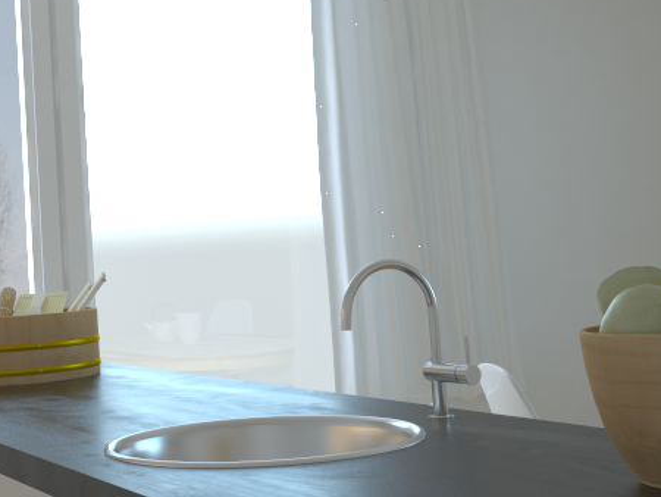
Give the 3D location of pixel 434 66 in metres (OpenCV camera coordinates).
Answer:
(0.38, -0.67, 4.84)

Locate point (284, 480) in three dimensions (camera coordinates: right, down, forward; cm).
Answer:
(-5, 24, 137)

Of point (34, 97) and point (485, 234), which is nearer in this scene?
point (34, 97)

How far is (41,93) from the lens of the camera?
420cm

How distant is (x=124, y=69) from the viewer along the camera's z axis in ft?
14.4

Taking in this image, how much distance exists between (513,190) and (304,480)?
384cm

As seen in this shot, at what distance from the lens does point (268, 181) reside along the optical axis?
467 centimetres

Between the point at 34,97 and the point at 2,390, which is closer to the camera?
the point at 2,390

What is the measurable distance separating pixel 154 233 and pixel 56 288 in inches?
16.3

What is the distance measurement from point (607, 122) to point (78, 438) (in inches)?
156

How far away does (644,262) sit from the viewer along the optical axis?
542 cm

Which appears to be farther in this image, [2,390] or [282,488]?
[2,390]

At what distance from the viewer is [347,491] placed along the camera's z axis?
129cm

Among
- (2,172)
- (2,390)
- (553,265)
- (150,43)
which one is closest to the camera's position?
(2,390)

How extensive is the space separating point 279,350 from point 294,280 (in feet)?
0.84

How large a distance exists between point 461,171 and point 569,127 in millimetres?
620

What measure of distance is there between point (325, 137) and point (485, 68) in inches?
31.4

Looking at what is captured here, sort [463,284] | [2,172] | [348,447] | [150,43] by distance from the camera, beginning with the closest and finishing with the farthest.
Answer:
[348,447] → [2,172] → [150,43] → [463,284]

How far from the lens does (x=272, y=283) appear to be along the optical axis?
184 inches

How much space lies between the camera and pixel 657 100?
5.50 meters

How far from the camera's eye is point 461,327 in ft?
15.9

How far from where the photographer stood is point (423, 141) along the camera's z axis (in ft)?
15.7

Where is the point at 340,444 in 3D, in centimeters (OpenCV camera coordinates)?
(1, 27, 181)
